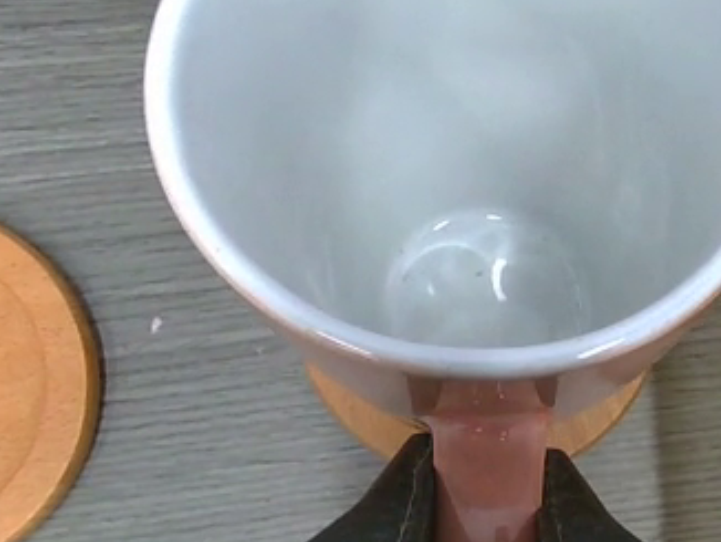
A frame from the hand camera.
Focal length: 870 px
Which one's nearer, the mug at x=476, y=122 or pixel x=277, y=454?
the mug at x=476, y=122
Are the camera and pixel x=653, y=91 separated by more than 3 in?
yes
Is pixel x=366, y=9 further back in the scene than pixel x=21, y=271?
no
is pixel x=12, y=266 more distant from the lens than pixel x=394, y=74
yes
Does pixel x=458, y=23 lie beyond 10 in of the camera?
no
